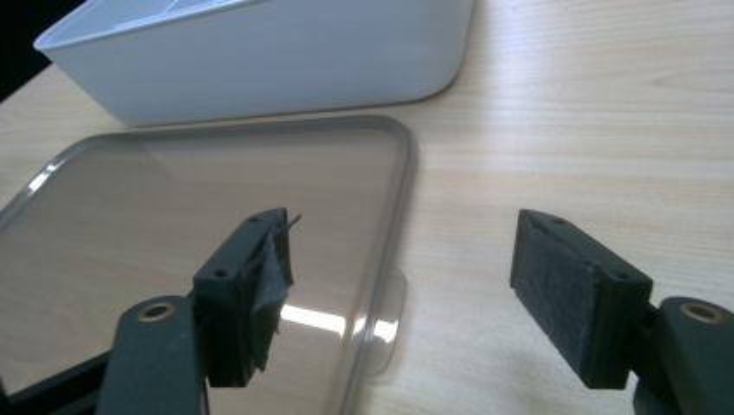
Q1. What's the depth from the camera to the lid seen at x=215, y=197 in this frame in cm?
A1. 23.5

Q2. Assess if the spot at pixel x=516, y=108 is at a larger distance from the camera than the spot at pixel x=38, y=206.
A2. nope

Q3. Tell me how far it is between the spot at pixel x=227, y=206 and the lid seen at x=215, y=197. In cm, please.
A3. 1.4

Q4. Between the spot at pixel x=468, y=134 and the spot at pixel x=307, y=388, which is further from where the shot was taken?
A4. spot at pixel x=468, y=134

